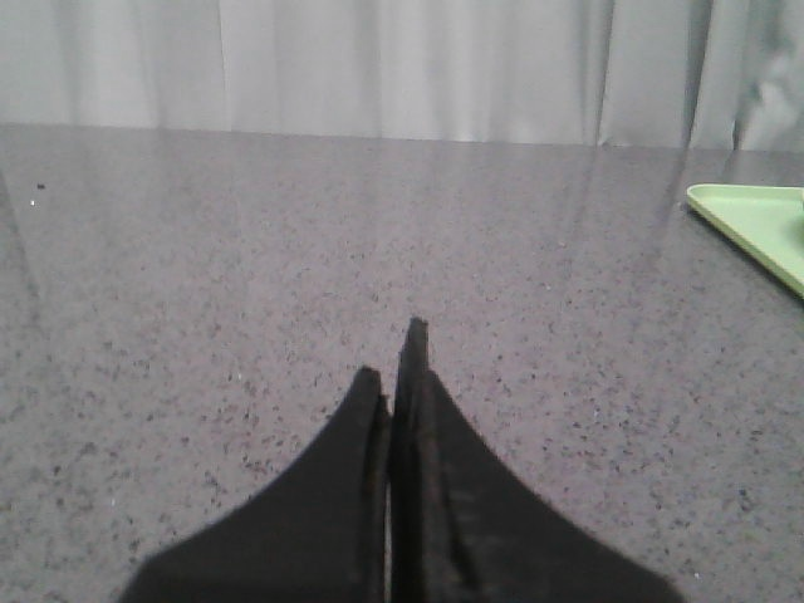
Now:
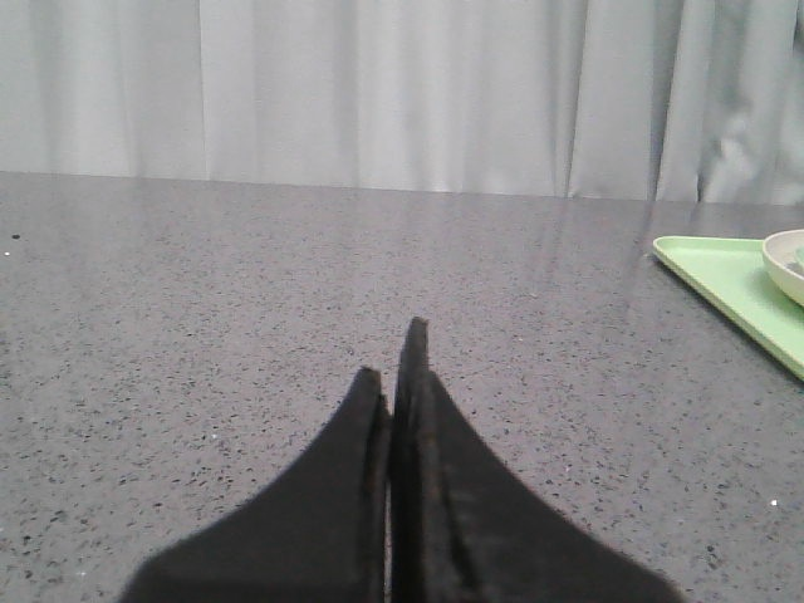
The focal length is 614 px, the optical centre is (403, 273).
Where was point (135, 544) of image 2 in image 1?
[163, 478]
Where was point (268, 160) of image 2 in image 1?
[289, 109]
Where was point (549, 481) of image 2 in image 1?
[576, 424]
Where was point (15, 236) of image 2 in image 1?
[40, 186]
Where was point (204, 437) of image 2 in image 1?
[230, 377]
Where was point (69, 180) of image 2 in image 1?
[92, 131]
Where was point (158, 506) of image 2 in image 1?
[186, 441]
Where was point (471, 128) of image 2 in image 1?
[498, 75]
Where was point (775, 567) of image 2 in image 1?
out of view
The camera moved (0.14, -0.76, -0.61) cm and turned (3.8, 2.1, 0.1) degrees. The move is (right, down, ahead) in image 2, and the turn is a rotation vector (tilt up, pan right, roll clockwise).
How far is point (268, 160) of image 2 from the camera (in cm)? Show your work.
Same point in image 1: (289, 109)
Lens distortion: small
Corrected for the turn = (289, 109) rotated by (-3.8, -2.1, -0.1) degrees = (267, 151)
Shift in y = 151 − 160 = -9 px, too small to triangulate
Depth ≈ 73.5 cm
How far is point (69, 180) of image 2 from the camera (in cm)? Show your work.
Same point in image 1: (92, 131)
Lens distortion: small
Corrected for the turn = (92, 131) rotated by (-3.8, -2.1, -0.1) degrees = (67, 172)
Shift in y = 172 − 180 = -8 px, too small to triangulate
Depth ≈ 71.0 cm
